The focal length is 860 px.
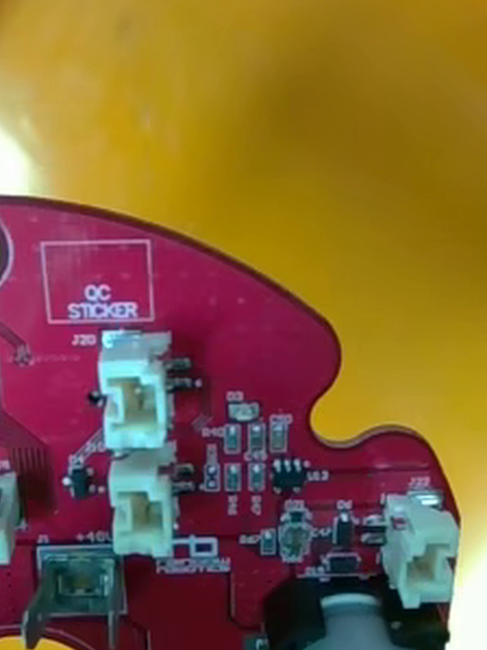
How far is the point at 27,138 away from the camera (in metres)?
0.21

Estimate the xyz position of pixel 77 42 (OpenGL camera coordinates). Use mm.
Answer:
(-38, 63, -201)

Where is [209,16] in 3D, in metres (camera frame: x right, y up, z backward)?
(-0.008, 0.068, -0.201)

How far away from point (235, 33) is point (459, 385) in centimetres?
10.4

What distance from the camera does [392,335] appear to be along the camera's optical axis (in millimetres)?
222

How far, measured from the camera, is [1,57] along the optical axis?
20.1 cm

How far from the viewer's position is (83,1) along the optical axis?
0.20 m

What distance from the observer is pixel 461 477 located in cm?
23.4

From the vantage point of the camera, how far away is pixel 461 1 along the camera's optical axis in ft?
0.66

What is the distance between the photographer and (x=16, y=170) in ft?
0.68

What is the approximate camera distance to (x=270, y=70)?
20.4cm

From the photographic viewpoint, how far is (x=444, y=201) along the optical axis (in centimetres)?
21.3

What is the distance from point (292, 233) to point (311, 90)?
0.109 ft

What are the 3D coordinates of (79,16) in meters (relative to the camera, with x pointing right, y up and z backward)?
(-0.037, 0.068, -0.200)
